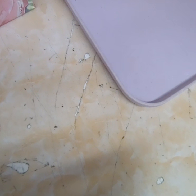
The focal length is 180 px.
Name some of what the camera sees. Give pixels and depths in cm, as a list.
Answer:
- beige marbled tabletop (116, 144): 16.9 cm
- lavender tray (157, 34): 21.8 cm

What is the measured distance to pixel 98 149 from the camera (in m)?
0.167

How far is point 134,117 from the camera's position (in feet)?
0.593

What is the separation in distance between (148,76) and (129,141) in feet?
0.239

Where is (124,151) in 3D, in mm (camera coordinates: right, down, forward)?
(26, 48, 168)

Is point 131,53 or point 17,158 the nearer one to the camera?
point 17,158

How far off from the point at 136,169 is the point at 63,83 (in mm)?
106

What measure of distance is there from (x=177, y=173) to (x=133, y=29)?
16.0 centimetres

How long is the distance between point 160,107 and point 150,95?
0.65 inches

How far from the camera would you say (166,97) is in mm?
189

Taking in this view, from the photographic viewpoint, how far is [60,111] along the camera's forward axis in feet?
0.581

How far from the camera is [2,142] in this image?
164 mm

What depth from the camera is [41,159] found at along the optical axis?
0.161 meters

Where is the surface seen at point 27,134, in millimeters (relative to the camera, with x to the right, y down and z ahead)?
(-60, 31, 168)

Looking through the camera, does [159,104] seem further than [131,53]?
No

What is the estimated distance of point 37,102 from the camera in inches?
7.03

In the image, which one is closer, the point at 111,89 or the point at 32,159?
the point at 32,159

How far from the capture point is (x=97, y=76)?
0.635 feet
